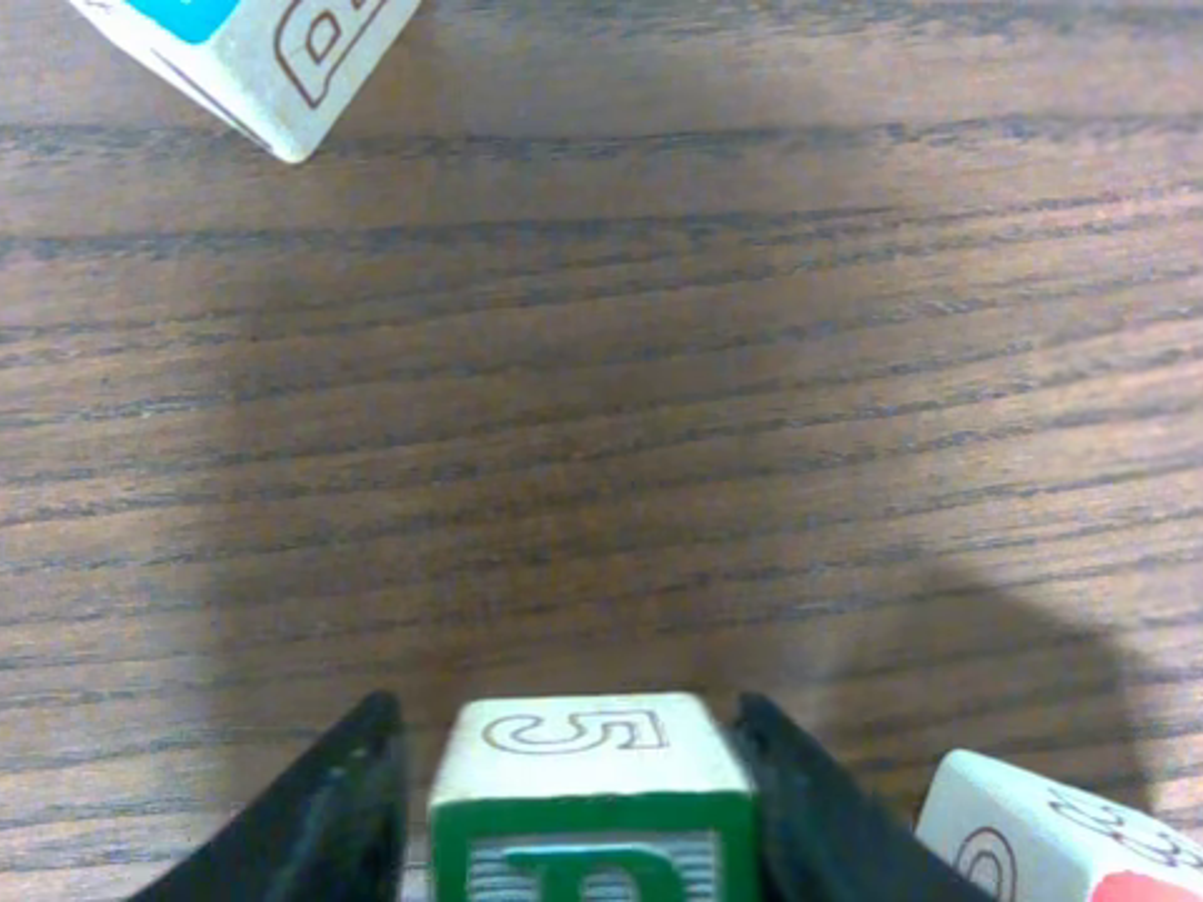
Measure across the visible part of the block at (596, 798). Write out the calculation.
True size ≈ 2.9 cm
Endpoints: (432, 798), (755, 798)
Size in the image = 755 - 432 = 323 px
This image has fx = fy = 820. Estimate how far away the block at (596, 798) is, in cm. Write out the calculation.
Depth = focal length × true size / size in the image = 820 × 2.9 / 323 = 7.4 cm
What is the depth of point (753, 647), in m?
0.104
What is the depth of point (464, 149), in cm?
10.4
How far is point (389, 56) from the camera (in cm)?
10.4
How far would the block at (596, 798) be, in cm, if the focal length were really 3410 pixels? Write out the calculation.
Depth = focal length × true size / size in the image = 3410 × 2.9 / 323 = 30.6 cm
